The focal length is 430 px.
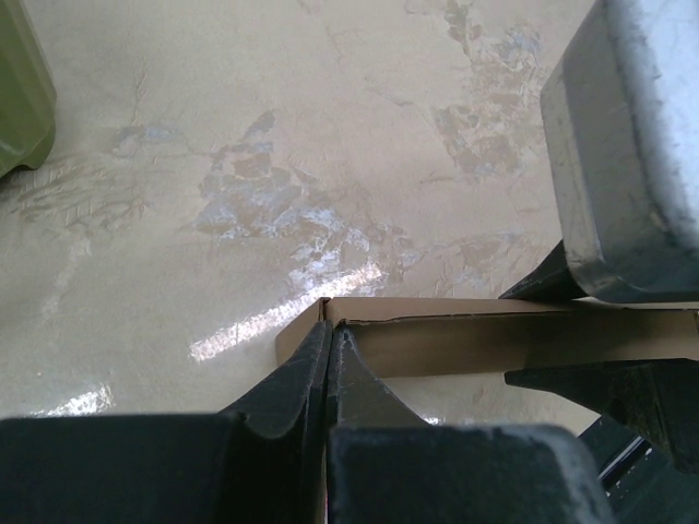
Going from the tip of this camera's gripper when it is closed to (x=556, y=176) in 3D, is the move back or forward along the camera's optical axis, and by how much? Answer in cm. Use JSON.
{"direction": "back", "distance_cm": 8.1}

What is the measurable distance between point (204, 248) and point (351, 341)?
194 mm

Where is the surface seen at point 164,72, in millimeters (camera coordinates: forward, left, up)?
(323, 147, 148)

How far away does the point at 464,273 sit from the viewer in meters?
0.343

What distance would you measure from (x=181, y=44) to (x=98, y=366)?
0.827 ft

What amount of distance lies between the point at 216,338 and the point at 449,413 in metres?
0.168

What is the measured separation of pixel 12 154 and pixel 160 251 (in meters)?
0.094

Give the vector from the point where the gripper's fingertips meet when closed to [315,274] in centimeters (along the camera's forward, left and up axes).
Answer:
(15.7, 2.1, 1.8)

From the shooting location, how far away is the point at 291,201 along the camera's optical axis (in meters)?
0.319

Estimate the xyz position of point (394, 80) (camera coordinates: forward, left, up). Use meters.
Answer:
(0.390, -0.035, 0.170)

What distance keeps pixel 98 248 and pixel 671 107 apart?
29.8 centimetres

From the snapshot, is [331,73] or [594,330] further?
[331,73]

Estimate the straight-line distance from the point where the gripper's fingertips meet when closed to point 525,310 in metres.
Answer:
0.080

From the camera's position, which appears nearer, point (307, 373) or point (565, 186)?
point (565, 186)

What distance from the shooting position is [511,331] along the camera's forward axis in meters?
0.171

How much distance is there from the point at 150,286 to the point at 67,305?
47 millimetres

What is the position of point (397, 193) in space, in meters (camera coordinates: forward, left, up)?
(0.349, -0.033, 0.059)

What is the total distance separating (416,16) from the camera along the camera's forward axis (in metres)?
0.428

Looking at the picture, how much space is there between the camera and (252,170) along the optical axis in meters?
0.318

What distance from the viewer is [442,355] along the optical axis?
165 mm

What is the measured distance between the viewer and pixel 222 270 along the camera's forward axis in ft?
0.941

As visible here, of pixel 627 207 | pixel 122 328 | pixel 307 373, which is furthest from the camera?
pixel 122 328

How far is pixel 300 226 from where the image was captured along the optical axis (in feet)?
1.031

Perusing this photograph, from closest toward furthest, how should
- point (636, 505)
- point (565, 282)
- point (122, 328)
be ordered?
point (565, 282), point (122, 328), point (636, 505)

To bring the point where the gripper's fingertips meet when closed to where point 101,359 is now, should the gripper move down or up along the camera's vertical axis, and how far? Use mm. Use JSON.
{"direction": "down", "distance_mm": 31}

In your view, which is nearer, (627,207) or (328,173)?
(627,207)

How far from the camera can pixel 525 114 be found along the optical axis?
42.8 centimetres
